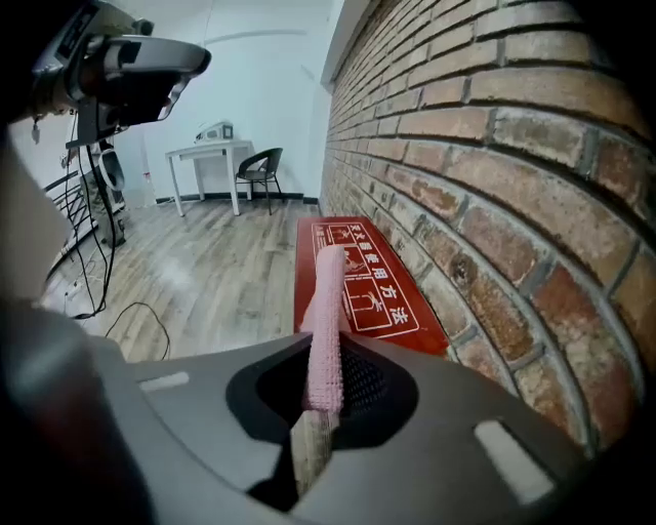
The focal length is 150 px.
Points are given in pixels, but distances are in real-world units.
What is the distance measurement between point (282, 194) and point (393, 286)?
2.09 m

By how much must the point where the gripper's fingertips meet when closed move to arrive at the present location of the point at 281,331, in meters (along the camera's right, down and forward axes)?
(-0.206, 0.295, 0.569)

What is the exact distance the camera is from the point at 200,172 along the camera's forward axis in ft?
5.33

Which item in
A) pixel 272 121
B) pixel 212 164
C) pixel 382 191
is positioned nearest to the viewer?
pixel 382 191

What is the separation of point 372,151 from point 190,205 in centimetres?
245.0

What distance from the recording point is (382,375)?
5.4 cm

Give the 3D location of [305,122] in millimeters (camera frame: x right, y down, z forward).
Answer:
(-236, -1558, 1441)

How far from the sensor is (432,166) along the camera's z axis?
0.21m

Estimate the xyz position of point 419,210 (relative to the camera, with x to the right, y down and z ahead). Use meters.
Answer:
(0.169, -0.086, 0.250)

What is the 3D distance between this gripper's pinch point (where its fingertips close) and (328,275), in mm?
42

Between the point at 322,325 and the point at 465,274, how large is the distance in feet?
0.65

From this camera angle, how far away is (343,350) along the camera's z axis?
3.18 inches

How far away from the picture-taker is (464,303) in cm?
15.9

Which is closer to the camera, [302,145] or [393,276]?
[393,276]

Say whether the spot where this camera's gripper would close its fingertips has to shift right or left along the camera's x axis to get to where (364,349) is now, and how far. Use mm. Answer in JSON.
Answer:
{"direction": "right", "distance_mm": 28}

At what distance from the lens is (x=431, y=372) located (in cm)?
5.0

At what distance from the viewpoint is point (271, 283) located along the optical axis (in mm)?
895

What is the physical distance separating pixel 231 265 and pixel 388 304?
1067mm

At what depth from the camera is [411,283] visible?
235 mm

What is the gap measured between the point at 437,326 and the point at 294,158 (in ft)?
6.88

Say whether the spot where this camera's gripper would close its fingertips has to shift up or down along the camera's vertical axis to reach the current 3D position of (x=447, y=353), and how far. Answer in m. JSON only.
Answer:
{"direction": "down", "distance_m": 0.085}

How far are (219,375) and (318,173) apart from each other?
202.2cm

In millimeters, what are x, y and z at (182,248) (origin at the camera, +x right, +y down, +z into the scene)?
(-1198, -78, 1021)

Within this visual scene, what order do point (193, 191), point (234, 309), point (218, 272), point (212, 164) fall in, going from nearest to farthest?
point (234, 309) → point (218, 272) → point (212, 164) → point (193, 191)

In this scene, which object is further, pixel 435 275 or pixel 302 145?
pixel 302 145

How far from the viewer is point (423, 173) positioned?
230mm

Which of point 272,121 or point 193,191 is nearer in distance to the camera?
point 272,121
